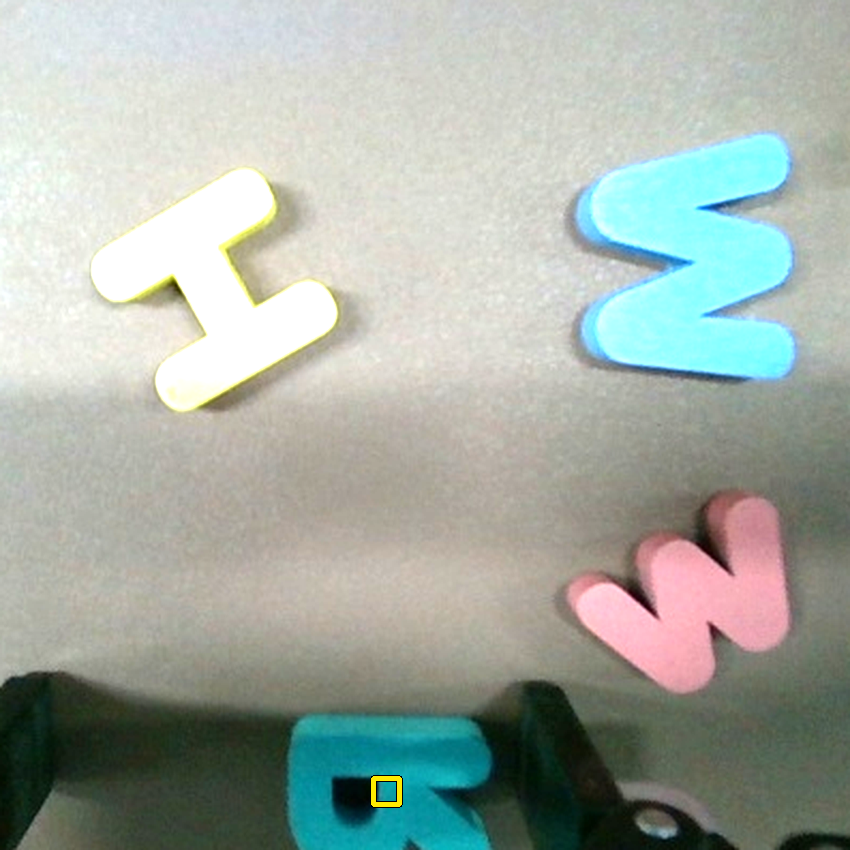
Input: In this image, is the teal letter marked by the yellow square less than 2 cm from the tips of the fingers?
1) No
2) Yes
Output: 1)
